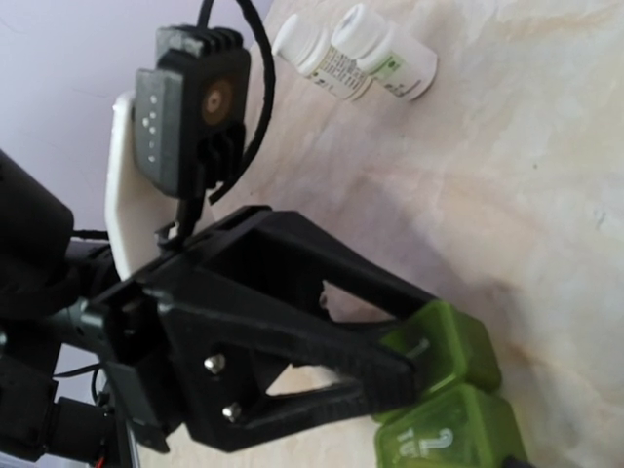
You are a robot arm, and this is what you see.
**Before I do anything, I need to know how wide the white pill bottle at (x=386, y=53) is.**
0.028 m

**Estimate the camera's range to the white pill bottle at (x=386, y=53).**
0.229 m

